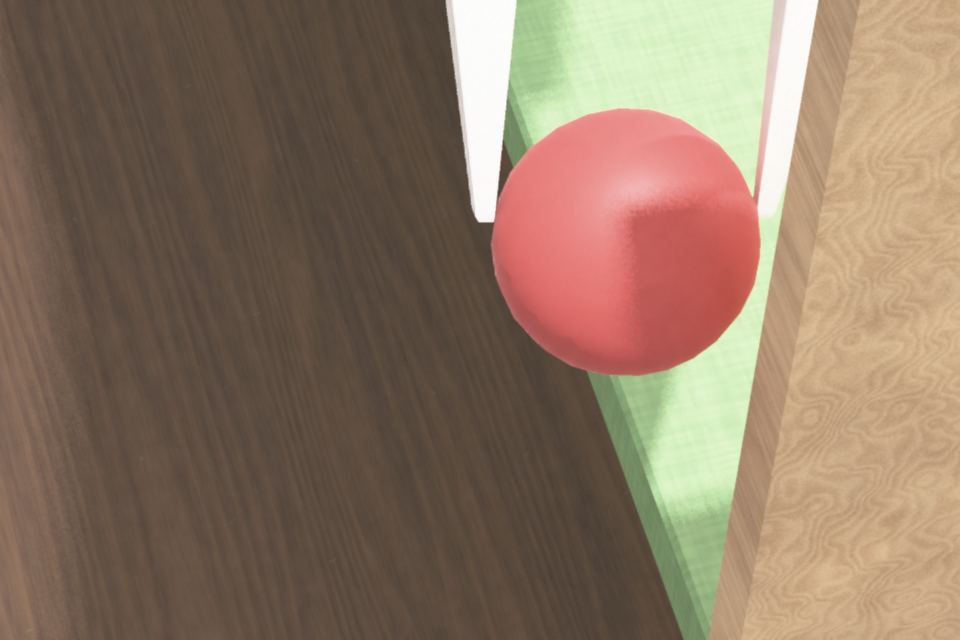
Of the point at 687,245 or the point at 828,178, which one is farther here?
the point at 687,245

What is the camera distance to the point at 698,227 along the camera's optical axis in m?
0.956

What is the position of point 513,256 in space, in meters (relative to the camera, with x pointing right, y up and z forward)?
(0.009, 0.016, 0.967)

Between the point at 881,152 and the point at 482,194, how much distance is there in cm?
14.7

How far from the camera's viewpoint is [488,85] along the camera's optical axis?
0.956 metres

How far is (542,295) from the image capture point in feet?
3.160

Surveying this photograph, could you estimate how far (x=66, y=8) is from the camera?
2.395 m

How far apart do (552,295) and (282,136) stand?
1394 mm

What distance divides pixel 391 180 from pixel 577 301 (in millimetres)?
1374

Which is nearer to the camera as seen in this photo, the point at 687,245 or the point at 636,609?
the point at 687,245

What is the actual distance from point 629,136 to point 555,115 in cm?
27.1

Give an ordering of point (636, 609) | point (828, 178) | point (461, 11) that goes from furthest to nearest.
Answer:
point (636, 609)
point (461, 11)
point (828, 178)

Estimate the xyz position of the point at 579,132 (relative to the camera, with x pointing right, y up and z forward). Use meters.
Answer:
(0.026, 0.048, 0.969)

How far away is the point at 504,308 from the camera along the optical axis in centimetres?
227.7

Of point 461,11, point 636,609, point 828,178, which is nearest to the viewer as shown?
point 828,178

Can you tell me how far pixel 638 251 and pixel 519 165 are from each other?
46 mm

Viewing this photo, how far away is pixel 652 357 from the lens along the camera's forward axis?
38.24 inches

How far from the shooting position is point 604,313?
0.959 m

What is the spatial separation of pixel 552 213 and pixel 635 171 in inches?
0.93

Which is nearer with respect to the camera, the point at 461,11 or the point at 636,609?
the point at 461,11

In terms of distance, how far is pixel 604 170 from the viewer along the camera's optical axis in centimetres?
95.6

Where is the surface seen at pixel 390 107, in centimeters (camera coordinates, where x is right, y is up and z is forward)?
(-5.6, 13.3, 235.9)

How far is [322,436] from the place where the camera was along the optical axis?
222.1 centimetres
